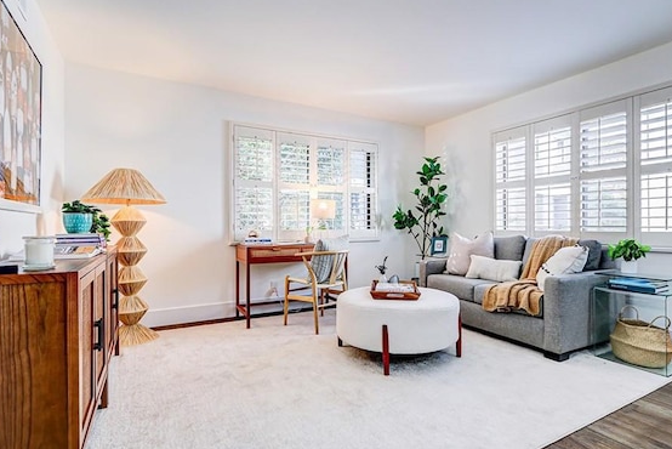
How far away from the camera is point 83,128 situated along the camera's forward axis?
11.6 ft

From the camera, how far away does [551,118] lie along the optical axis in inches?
153

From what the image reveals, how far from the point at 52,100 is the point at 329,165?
2831mm

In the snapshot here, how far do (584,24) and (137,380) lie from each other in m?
4.08

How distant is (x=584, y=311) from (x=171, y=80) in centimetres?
439

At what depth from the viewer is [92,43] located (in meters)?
3.12

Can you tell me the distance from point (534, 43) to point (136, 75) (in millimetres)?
3705

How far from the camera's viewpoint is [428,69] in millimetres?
3579

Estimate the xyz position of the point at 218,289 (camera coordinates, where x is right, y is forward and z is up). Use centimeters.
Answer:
(-129, 414, -72)

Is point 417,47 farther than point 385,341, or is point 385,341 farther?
point 417,47

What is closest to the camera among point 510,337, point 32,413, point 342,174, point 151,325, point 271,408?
point 32,413

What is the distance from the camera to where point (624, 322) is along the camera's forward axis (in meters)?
2.85

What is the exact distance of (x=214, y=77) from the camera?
3818 millimetres

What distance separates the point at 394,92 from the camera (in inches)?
165

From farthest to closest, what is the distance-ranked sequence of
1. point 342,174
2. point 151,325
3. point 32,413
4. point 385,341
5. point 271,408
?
point 342,174 → point 151,325 → point 385,341 → point 271,408 → point 32,413

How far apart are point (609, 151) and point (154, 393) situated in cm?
423

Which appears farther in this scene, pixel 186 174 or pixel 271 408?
pixel 186 174

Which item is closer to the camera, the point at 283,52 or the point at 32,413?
the point at 32,413

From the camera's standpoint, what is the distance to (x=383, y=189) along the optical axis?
5.31 meters

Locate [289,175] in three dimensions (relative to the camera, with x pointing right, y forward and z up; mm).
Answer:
(-562, 4536, 601)

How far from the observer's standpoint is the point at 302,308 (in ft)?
14.8

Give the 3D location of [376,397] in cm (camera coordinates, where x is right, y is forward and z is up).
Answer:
(25, 218, -103)

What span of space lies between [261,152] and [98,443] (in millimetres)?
3218
